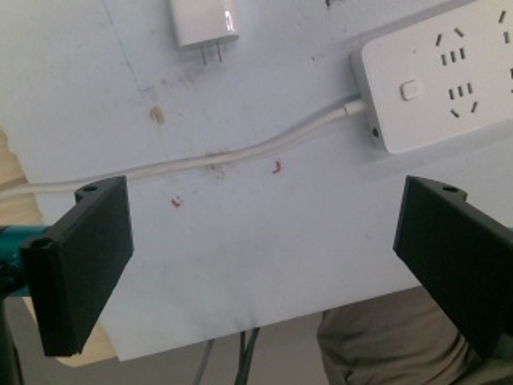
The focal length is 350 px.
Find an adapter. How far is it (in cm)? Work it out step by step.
Location: (206, 21)
Edge pixels: (173, 23), (234, 23)
Span in pixels = 234 − 173 = 61 px
Real span ≈ 4.7 cm
Depth = focal length × real span / span in pixels = 350 × 4.7 / 61 = 27.0 cm
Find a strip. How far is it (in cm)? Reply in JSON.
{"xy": [467, 72], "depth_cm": 24.4}
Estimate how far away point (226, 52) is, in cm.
28.1
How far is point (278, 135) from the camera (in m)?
0.293
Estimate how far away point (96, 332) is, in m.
0.364
